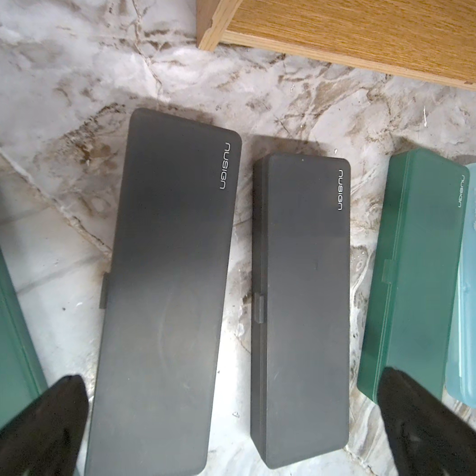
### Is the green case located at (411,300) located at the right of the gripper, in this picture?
Yes

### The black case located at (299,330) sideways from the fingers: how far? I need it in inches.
1.8 in to the right

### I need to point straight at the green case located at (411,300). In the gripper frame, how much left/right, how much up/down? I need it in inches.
5.6 in to the right; 3.1 in down

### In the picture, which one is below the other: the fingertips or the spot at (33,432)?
The spot at (33,432)

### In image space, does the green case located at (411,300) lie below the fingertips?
No

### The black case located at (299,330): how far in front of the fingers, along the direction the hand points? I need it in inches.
3.5 in

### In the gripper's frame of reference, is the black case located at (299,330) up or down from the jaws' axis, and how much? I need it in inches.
2.7 in down

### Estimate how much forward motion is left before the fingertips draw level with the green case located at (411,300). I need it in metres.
0.127 m

